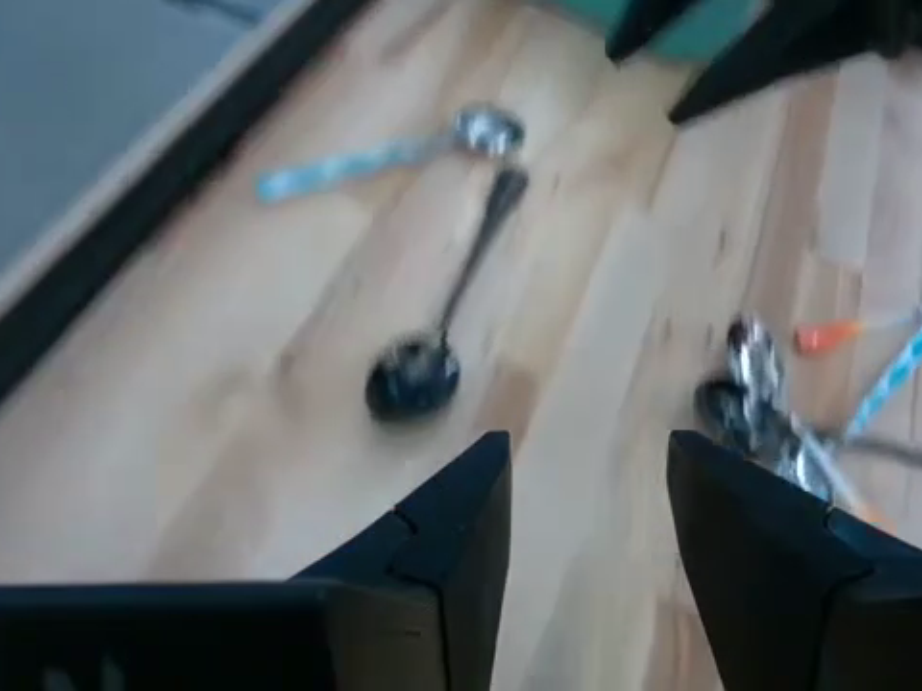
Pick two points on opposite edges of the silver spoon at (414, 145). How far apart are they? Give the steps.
True size ≈ 16.9 cm
Edges: (268, 173), (522, 125)
Size in the image = √((522 - 268)² + (173 - 125)²) = 258 px
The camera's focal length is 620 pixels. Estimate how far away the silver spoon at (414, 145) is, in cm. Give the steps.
Distance from the camera = focal length × true size / size in the image = 620 × 16.9 / 258 = 40.6 cm
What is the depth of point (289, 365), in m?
0.321
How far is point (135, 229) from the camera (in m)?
0.326
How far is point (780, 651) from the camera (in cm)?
6.9
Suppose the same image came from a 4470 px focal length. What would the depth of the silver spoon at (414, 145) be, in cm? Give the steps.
Distance from the camera = focal length × true size / size in the image = 4470 × 16.9 / 258 = 292.8 cm
